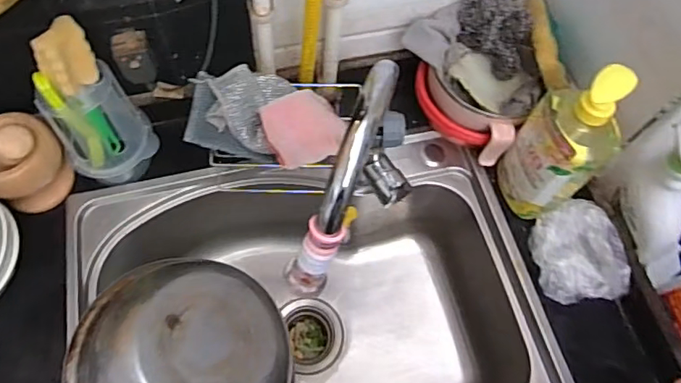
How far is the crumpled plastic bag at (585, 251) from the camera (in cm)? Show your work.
Opposite edges: (576, 199), (576, 304)
Real size ≈ 13.3 cm
Size in the image = 304 - 199 = 105 px
Focal length ≈ 540 px
Distance from the camera = focal length * real size / size in the image = 540 * 13.3 / 105 = 68.4 cm
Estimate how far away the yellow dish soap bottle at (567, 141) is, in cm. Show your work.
Opposite edges: (631, 70), (508, 208)
Real size ≈ 21.9 cm
Size in the image = sqrt((631 - 508)^2 + (208 - 70)^2) = 185 px
Distance from the camera = focal length * real size / size in the image = 540 * 21.9 / 185 = 63.9 cm
